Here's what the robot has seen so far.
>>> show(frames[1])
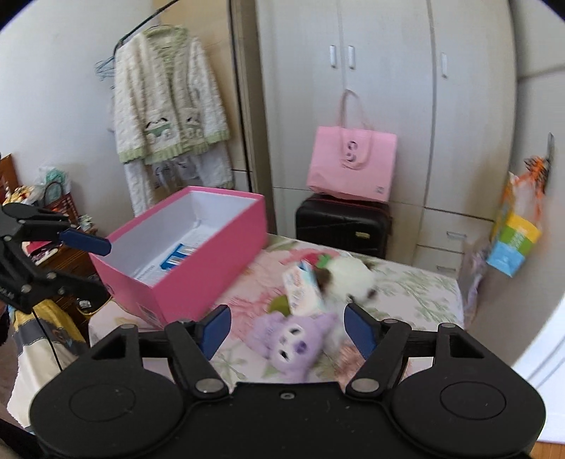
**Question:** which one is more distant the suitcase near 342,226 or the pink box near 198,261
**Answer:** My answer is the suitcase.

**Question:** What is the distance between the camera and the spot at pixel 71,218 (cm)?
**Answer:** Its depth is about 99.5 cm.

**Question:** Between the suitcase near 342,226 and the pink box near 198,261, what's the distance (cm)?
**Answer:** About 66.0 cm.

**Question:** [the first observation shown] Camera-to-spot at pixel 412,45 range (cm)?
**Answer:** 63.7 cm.

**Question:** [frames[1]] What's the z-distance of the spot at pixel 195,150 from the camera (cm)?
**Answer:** About 111.3 cm from the camera.

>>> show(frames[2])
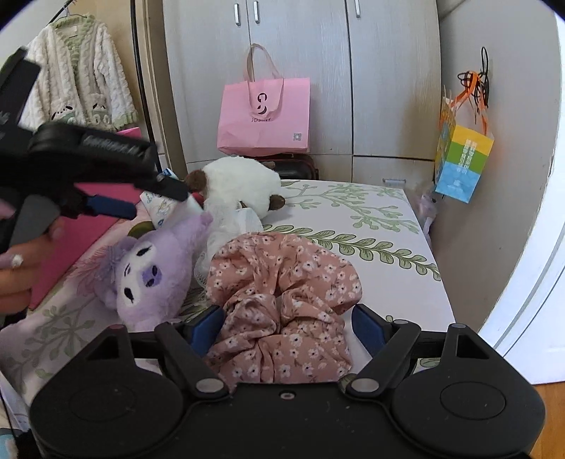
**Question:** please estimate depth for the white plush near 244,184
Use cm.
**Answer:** It's 23.2 cm away.

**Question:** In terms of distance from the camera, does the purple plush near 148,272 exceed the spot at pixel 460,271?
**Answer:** No

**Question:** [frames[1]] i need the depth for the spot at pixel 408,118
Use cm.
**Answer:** Estimated at 80.6 cm.

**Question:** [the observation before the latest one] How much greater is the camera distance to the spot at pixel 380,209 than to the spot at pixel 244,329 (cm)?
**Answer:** 55.5 cm behind.

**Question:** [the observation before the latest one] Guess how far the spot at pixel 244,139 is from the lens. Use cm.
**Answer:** About 89.9 cm.

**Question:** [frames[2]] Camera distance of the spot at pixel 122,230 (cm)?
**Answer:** 28.5 cm, roughly.

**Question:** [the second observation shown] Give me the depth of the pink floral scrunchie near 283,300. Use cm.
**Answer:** Estimated at 12.1 cm.

